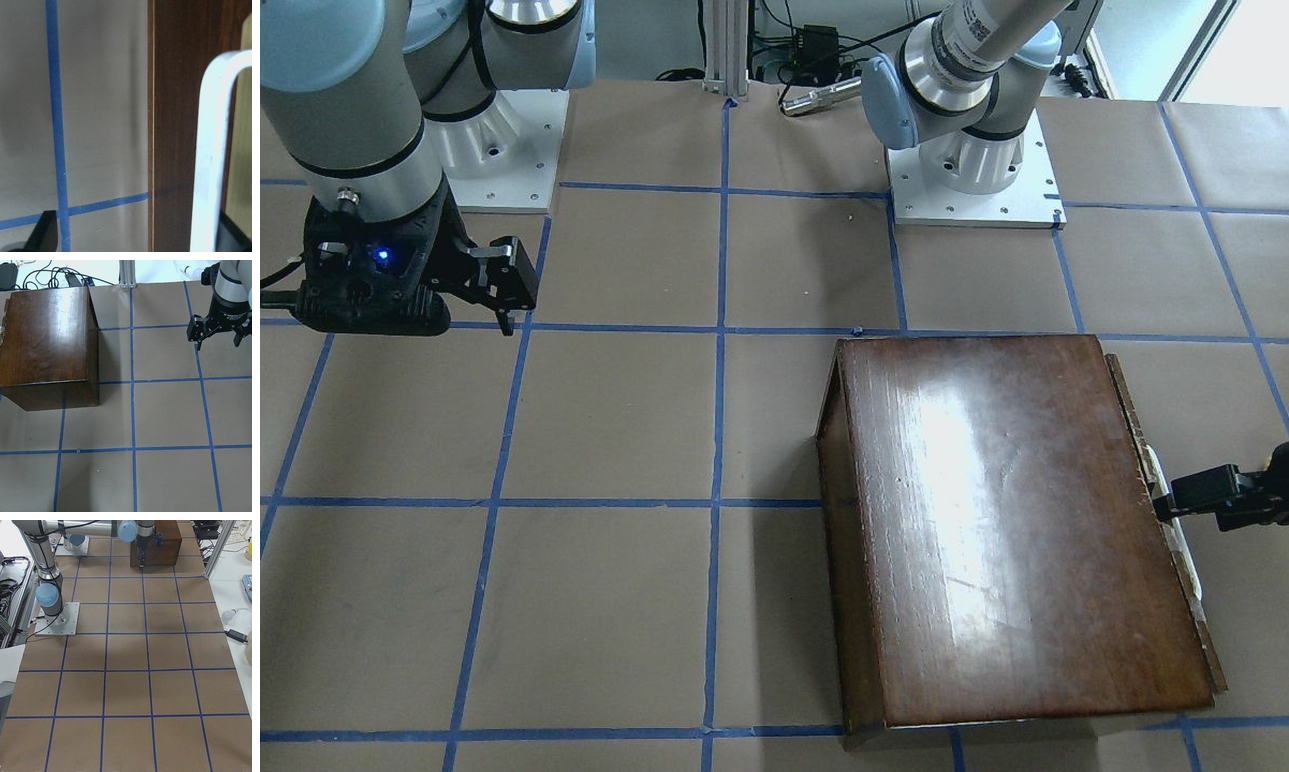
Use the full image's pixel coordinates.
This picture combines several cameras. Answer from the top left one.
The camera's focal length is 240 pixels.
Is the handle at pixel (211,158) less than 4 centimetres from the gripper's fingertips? No.
